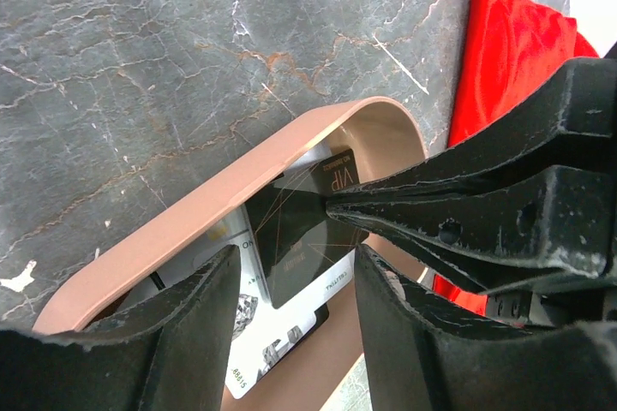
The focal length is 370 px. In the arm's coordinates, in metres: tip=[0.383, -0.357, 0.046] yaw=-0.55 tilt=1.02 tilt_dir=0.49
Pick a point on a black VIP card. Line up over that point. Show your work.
Black VIP card: at (305, 241)
Where the gripper would land: (270, 247)
Gap right in the image ≈ 0.022 m
Gap up in the image ≈ 0.001 m
Image right, in the arm's axes = (cos(yaw), sin(yaw)) = (cos(-0.55), sin(-0.55)) = (0.853, -0.523)
Image up, in the arm's axes = (-sin(yaw), cos(yaw)) = (0.523, 0.853)
Move = gap right * image right + gap up * image up = 0.022 * (0.853, -0.523) + 0.001 * (0.523, 0.853) = (0.019, -0.011) m
Goal = tip + move = (0.383, -0.357) + (0.019, -0.011) = (0.402, -0.368) m
Distance to move = sqrt(0.019^2 + (-0.011)^2) = 0.022 m
Lined up before moving (within 0.02 m)? 0.022 >= 0.02, so no
